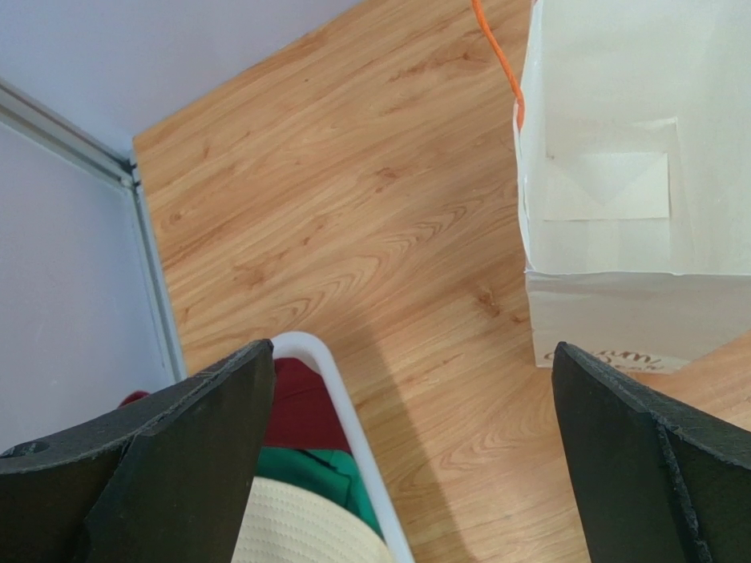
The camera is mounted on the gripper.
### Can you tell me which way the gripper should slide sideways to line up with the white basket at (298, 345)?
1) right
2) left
2

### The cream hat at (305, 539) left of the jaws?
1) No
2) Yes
2

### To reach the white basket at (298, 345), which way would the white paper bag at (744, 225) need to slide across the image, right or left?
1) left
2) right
1

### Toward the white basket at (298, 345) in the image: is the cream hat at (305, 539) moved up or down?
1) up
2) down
1

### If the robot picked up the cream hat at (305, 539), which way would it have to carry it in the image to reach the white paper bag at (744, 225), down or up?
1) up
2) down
1

